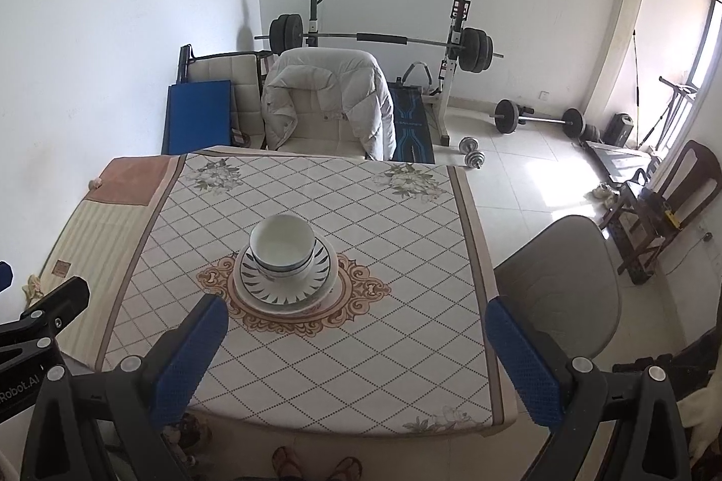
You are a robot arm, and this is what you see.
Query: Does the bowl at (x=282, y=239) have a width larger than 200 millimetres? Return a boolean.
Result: False
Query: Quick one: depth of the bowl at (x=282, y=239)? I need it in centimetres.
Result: 54.5 centimetres.
